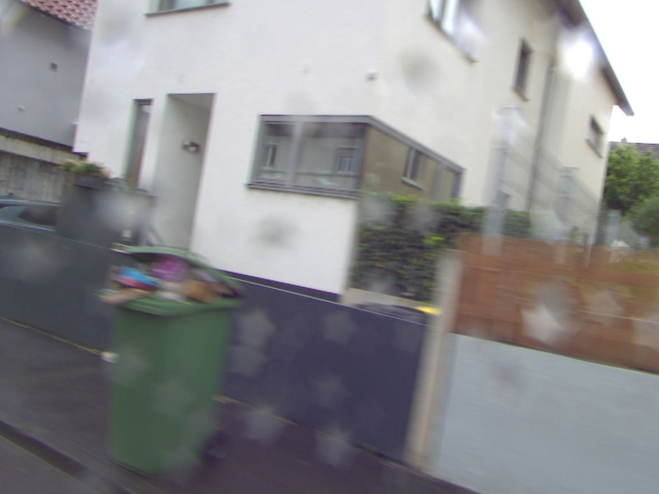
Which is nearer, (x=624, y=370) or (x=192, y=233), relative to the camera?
(x=624, y=370)

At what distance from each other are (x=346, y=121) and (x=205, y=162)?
3839 millimetres

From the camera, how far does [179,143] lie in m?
9.58

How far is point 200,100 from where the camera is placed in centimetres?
930

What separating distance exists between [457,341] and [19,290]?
234 inches

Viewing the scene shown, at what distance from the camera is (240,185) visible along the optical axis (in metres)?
8.08

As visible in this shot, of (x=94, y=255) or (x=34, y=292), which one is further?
(x=34, y=292)

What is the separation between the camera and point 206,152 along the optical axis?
10.0 m

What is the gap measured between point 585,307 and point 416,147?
4771 millimetres

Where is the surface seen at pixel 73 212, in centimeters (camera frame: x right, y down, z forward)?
(-342, -44, 804)

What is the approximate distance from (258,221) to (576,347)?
5.30 meters

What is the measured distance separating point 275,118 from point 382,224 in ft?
7.31

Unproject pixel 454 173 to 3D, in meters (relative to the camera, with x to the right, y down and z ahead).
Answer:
(1.99, -1.13, 8.65)

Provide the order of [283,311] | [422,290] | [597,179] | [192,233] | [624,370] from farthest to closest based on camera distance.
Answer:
[597,179]
[192,233]
[422,290]
[283,311]
[624,370]

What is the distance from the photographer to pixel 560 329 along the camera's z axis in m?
3.21

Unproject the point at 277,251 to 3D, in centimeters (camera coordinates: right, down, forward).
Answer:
(-67, 6, 751)

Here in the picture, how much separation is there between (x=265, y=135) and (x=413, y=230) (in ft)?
9.21

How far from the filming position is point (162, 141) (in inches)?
369

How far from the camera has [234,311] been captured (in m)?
3.59

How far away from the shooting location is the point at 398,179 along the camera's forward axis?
16.4 m

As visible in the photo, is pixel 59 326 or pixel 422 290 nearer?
pixel 422 290

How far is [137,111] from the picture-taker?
9.90m

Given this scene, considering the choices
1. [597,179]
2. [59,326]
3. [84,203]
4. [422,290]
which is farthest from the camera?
[597,179]
